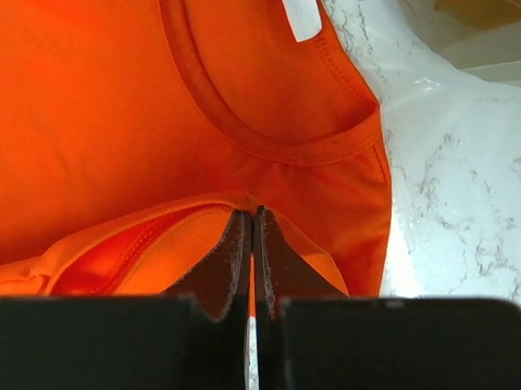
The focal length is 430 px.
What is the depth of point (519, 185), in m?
0.231
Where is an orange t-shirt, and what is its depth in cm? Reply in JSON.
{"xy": [112, 67], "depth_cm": 25.0}
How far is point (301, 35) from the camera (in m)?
0.232
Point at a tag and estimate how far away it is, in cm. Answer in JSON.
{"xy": [300, 4], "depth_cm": 22.7}
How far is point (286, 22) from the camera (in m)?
0.233
